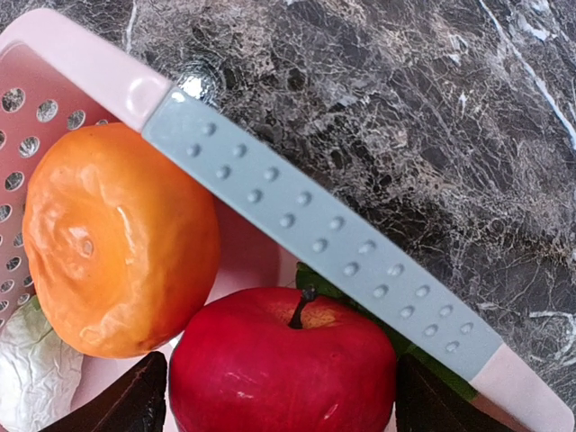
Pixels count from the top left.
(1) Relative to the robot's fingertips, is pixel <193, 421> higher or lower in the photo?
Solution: lower
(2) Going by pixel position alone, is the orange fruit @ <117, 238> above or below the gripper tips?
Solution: above
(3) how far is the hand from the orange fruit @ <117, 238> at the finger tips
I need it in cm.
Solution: 6.6 cm
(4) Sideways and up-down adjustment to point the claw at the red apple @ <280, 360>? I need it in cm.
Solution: left 0.0 cm; up 2.6 cm
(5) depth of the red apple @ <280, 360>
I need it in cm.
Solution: 6.9 cm
